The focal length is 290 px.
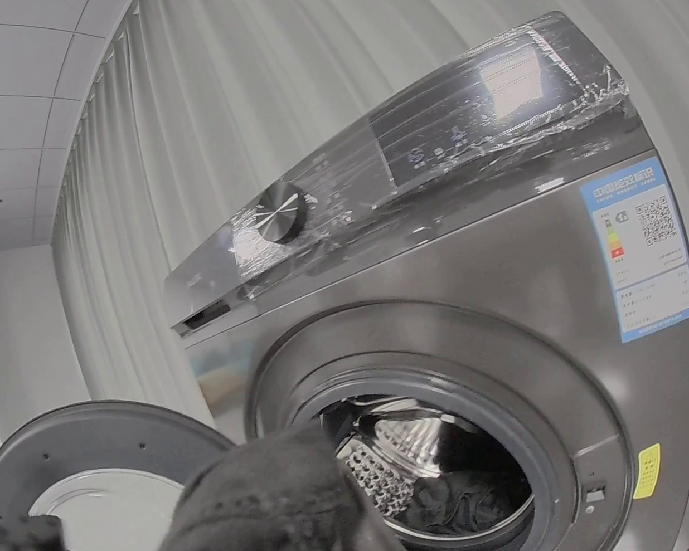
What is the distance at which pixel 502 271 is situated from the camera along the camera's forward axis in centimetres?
19.4

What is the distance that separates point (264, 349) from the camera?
31.4cm

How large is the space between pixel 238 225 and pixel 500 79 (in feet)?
0.927

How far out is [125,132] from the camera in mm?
1240

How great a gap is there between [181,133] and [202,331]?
0.986 metres

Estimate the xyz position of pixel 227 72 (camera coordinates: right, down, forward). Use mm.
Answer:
(-390, -730, 860)

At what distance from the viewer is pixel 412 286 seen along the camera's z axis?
22.7cm

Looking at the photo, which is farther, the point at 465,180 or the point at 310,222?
the point at 310,222

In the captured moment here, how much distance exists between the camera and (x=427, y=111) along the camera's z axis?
204 millimetres

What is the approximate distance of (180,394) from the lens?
118.4 centimetres

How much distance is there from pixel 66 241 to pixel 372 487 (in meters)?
3.505

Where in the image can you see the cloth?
(263, 513)

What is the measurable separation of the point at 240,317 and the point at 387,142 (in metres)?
0.243

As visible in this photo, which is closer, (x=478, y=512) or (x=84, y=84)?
(x=478, y=512)

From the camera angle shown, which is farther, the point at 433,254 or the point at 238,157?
the point at 238,157

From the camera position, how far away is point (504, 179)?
0.184 metres

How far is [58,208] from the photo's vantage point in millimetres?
2413

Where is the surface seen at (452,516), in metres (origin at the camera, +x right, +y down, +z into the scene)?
(0.182, 0.367, 0.350)
